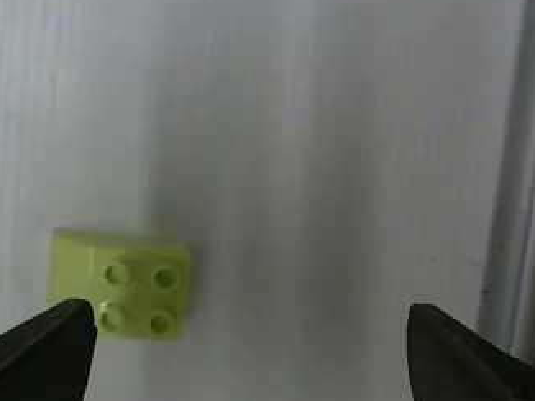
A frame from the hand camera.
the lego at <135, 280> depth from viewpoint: 21.4 cm
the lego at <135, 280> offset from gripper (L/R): Left: 4.0 cm
